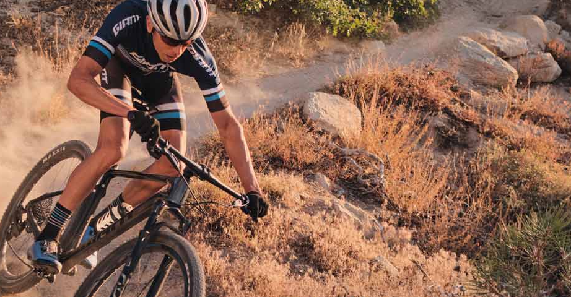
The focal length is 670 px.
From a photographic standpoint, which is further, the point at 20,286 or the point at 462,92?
the point at 462,92

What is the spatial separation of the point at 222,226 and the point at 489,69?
8743 mm

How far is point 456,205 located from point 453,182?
0.62m

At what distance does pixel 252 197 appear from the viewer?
167 inches

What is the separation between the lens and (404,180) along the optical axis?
32.5 ft

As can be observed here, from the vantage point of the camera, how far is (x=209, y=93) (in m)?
4.85

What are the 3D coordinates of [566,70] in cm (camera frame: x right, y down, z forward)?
(638, -175, 1598)

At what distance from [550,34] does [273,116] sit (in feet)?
30.9

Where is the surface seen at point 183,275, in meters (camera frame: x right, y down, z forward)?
(-0.63, 0.77, 4.01)

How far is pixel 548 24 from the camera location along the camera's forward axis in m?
17.3

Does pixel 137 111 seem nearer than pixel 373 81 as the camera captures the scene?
Yes

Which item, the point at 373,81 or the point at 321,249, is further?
the point at 373,81

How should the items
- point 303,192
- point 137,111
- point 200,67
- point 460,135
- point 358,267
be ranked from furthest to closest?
point 460,135 → point 303,192 → point 358,267 → point 200,67 → point 137,111

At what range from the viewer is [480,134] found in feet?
39.3

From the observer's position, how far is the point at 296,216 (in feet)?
25.7

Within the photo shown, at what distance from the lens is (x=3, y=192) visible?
7.24 meters

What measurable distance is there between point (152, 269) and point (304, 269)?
3.03 metres

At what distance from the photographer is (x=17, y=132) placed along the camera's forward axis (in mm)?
8748

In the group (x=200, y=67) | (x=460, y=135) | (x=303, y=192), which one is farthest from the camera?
(x=460, y=135)

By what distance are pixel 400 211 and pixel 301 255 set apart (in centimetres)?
245

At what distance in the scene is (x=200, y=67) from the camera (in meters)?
4.87

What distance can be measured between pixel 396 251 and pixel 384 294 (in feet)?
4.79

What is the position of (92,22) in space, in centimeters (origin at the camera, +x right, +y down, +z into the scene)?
(-351, -228, 1203)
